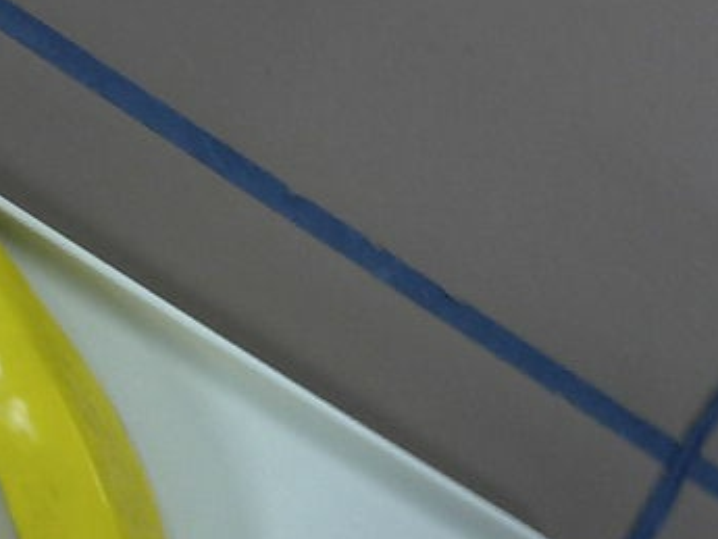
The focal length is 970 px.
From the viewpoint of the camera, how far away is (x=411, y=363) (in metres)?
0.318

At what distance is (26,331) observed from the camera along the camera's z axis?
261mm

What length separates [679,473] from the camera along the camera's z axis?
332mm

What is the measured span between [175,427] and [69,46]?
0.125 meters

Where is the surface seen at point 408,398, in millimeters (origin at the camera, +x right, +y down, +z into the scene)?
(16, 42, 316)

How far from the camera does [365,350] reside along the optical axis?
0.315 m

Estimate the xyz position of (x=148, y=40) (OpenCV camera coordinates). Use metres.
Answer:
(-0.068, -0.074, 0.313)

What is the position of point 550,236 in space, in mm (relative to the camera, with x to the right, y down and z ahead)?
(66, -11, 331)

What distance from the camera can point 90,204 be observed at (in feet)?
0.997

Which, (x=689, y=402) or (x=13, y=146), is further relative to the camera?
(x=689, y=402)

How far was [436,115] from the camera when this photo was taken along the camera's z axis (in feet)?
1.076

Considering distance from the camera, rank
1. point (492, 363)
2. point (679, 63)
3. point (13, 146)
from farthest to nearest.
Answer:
point (679, 63) > point (492, 363) > point (13, 146)

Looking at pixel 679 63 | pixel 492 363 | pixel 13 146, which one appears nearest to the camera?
pixel 13 146

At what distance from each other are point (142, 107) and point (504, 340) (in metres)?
0.141

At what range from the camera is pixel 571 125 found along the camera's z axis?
0.337 metres

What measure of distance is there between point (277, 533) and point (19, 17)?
0.182m

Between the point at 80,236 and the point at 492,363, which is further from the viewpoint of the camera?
the point at 492,363

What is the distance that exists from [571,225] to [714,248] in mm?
54

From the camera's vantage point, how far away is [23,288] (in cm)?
27.4

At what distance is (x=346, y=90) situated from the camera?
32.3cm

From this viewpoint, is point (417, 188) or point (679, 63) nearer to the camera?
point (417, 188)

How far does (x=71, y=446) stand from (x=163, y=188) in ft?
0.296

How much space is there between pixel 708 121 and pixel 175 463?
219 mm
